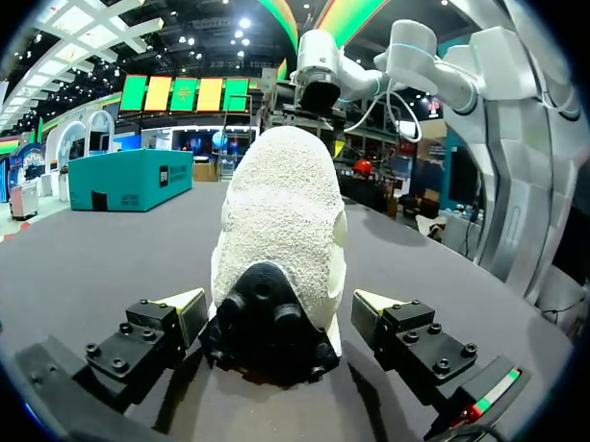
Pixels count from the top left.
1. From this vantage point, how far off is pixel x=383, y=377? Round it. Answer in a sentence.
Pixel x=383, y=377 is at a depth of 9 centimeters.
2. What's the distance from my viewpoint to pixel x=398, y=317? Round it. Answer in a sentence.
Pixel x=398, y=317 sits 7 centimeters from the camera.
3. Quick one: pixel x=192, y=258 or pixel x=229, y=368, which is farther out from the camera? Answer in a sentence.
Between pixel x=229, y=368 and pixel x=192, y=258, the object deeper in the scene is pixel x=192, y=258.
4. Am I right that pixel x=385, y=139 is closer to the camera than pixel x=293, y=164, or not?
no
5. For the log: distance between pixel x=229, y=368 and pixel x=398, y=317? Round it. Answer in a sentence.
The direct distance between pixel x=229, y=368 and pixel x=398, y=317 works out to 10 centimeters.
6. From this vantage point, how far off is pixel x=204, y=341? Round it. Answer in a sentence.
In this image, the depth of pixel x=204, y=341 is roughly 10 centimeters.
